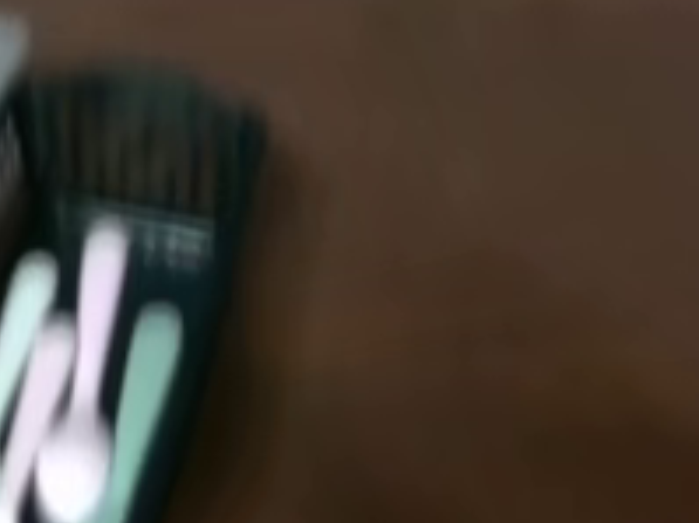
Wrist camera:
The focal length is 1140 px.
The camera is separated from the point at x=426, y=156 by 62.7 centimetres.
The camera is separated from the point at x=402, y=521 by 49.3 centimetres.
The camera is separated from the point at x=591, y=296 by 57.9 centimetres.
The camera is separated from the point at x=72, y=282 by 54.2 centimetres.
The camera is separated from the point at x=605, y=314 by 57.2 centimetres.
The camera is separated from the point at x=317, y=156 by 62.0 centimetres.
